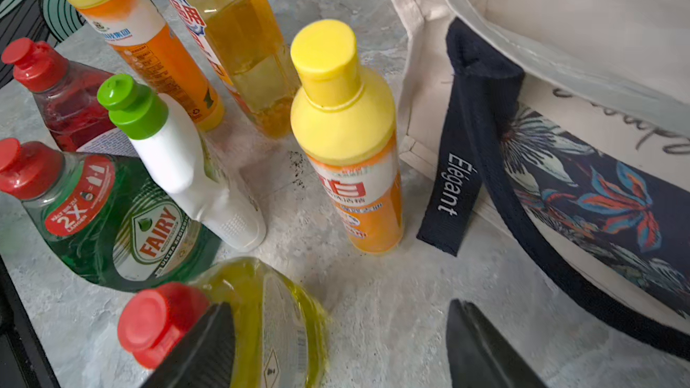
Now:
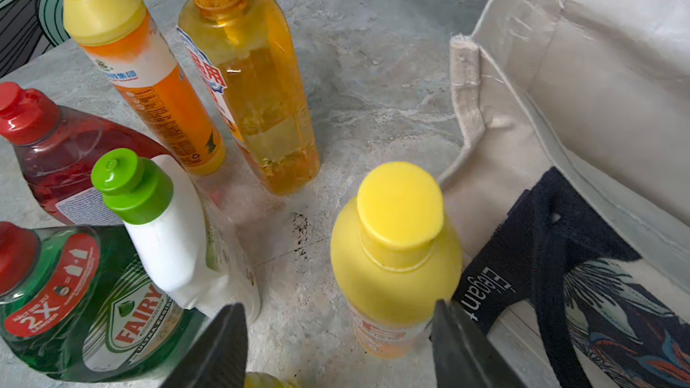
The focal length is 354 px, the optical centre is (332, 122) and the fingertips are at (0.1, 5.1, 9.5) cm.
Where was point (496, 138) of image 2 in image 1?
[438, 29]
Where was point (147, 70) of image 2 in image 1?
[139, 28]
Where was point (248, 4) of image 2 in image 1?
out of view
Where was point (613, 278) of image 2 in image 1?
[547, 133]
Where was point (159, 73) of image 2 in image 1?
[150, 30]
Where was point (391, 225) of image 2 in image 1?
[316, 59]
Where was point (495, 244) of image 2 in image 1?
[448, 126]
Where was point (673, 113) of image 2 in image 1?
out of view
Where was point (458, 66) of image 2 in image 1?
out of view
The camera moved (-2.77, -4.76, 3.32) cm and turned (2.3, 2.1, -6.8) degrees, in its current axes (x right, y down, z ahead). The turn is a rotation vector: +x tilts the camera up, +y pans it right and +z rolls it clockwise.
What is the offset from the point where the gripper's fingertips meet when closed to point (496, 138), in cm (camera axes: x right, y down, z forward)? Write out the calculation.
Match in image 1: (438, 29)
Lens distortion: small, but non-square pixels can throw off triangulation
Depth ≈ 19.6 cm
Right of the camera = (x − centre x) × depth ÷ focal length = (496 − 332) × 19.6 ÷ 354 = 9.1 cm
Down from the camera = (y − centre y) × depth ÷ focal length = (138 − 122) × 19.6 ÷ 354 = 0.9 cm
Offset = (right, down, depth) − fingertips = (9.1, 0.9, 19.6) − (0.1, 5.1, 9.5) = (9.0, -4.2, 10.1) cm
Between the fingers? no
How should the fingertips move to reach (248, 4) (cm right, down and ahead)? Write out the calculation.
Match in image 1: out of view, so can't triangulate
Depth ≈ 23.9 cm
Right of the camera ≈ -5.7 cm
Down from the camera ≈ -7.4 cm
Offset = (right, down, depth) − fingertips = (-5.7, -7.4, 23.9) − (0.1, 5.1, 9.5) = (-5.8, -12.5, 14.4) cm
Between the fingers? no
